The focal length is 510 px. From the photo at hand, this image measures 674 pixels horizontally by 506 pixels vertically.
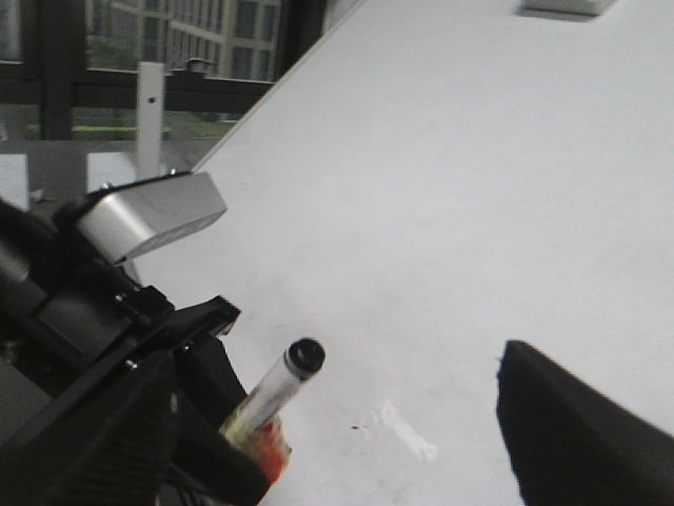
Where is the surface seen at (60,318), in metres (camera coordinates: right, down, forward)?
(-0.123, 0.034, 0.227)

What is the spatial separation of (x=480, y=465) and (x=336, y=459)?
12.1 cm

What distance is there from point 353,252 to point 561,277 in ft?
0.715

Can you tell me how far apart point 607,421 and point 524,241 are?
365 mm

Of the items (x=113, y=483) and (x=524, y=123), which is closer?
(x=113, y=483)

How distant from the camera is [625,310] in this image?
1.153ft

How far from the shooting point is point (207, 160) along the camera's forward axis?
0.894 metres

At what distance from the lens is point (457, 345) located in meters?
0.411

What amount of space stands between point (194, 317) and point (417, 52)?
0.551m

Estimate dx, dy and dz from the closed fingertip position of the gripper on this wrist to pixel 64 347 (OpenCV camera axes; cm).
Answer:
(-12.1, 1.4, 11.0)

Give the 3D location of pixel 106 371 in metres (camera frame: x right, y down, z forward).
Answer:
(-0.094, 0.052, 0.209)

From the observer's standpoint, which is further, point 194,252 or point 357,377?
point 194,252

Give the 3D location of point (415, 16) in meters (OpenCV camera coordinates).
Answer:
(0.107, -0.326, 0.751)

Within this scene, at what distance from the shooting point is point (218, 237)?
0.721 m

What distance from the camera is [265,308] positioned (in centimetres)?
57.7

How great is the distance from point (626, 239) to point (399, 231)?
0.206 m

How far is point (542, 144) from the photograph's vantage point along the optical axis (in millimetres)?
475

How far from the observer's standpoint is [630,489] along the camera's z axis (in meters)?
0.064

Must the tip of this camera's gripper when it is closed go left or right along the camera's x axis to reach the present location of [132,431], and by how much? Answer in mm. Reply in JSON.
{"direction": "left", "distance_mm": 33}

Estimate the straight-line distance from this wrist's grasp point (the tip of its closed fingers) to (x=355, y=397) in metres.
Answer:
0.339

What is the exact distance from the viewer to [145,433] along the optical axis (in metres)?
0.084

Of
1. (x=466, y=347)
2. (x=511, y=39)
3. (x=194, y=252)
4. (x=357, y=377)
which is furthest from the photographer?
(x=194, y=252)

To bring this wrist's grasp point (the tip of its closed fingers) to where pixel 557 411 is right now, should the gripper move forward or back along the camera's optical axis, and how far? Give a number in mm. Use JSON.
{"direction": "back", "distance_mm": 32}

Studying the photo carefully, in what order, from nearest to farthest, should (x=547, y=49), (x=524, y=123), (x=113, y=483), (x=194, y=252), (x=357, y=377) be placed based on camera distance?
(x=113, y=483) < (x=357, y=377) < (x=524, y=123) < (x=547, y=49) < (x=194, y=252)

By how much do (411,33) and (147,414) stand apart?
2.408ft

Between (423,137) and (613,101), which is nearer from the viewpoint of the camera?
(613,101)

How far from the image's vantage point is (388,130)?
0.631 meters
